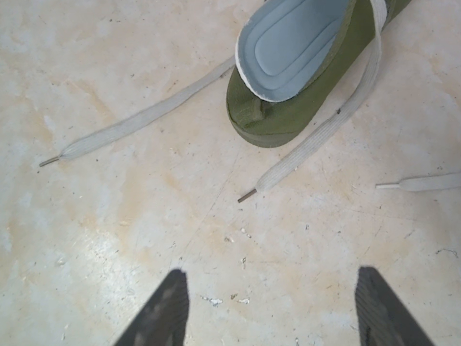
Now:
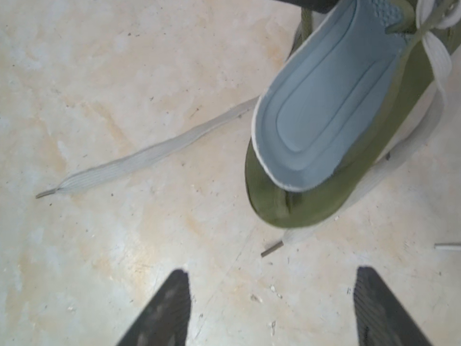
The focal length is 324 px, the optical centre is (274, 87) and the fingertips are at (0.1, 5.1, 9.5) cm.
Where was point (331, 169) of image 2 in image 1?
[297, 90]
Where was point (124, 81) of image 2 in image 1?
[106, 61]
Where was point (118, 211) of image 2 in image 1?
[102, 174]
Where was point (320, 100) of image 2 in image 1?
[290, 40]
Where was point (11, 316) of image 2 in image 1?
[0, 274]
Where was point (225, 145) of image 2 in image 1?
[200, 113]
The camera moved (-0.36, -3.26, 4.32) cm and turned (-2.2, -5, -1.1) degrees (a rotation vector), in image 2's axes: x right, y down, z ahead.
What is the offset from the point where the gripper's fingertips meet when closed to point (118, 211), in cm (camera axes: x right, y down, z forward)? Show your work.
In image 1: (102, 174)
Lens distortion: small
Without the rotation = (102, 174) rotated by (2.2, 5, 1.1) degrees = (137, 155)
Disparity in y = 155 - 211 = -56 px
Pixels from centre = 155 - 87 = 68 px
Depth = (focal length * move down - pixels from centre * move ahead) / disparity = (324 * (-3.26) - 68 * 4.32) / (-56) = (-1056.24 - 293.76) / (-56) = -1350 / (-56) = 24.1 cm
Right of the camera: about -11.6 cm
Down from the camera: about 8.5 cm
Offset = (right, down, depth) - fingertips = (-11.6, 8.5, 24.1) - (0.1, 5.1, 9.5) = (-11.7, 3.4, 14.6) cm
Between the fingers? no
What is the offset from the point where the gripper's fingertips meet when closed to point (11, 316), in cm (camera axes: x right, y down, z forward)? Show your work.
In image 1: (0, 274)
Lens distortion: small
Without the rotation = (0, 274) rotated by (2.2, 5, 1.1) degrees = (47, 242)
Disparity in y = 242 - 316 = -74 px
Pixels from centre = 242 - 87 = 155 px
Depth = (focal length * move down - pixels from centre * move ahead) / disparity = (324 * (-3.26) - 155 * 4.32) / (-74) = (-1056.24 - 669.6) / (-74) = -1725.84 / (-74) = 23.3 cm
Right of the camera: about -19.0 cm
Down from the camera: about 15.3 cm
Offset = (right, down, depth) - fingertips = (-19.0, 15.3, 23.3) - (0.1, 5.1, 9.5) = (-19.1, 10.2, 13.8) cm
Between the fingers? no
